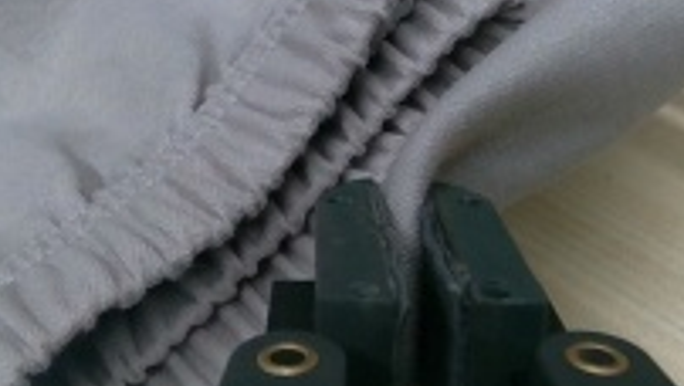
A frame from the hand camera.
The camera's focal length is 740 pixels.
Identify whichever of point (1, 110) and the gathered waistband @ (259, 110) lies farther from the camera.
point (1, 110)
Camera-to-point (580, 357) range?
73 mm
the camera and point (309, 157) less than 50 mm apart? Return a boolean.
false
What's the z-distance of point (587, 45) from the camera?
95 mm
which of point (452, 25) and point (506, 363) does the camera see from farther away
point (452, 25)
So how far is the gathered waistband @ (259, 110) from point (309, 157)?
10 mm
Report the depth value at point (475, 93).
96 mm
